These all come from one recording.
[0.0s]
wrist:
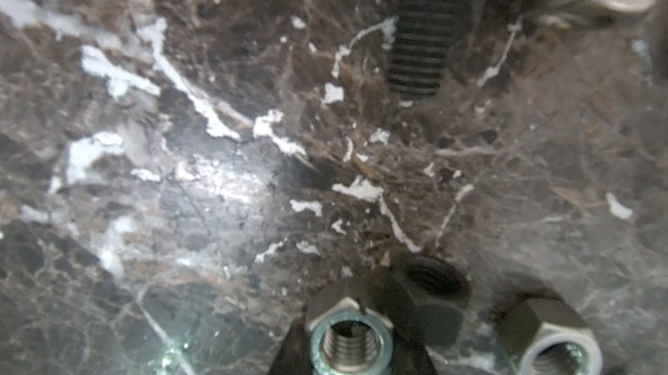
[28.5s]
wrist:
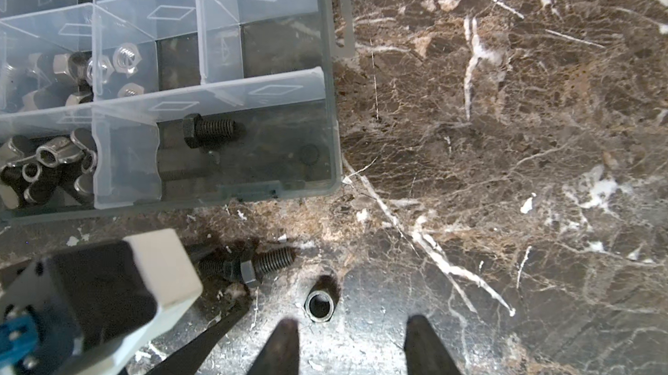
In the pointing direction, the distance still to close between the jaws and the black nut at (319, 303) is 90 millimetres.
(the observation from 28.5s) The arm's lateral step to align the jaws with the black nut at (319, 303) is 24 millimetres to the left.
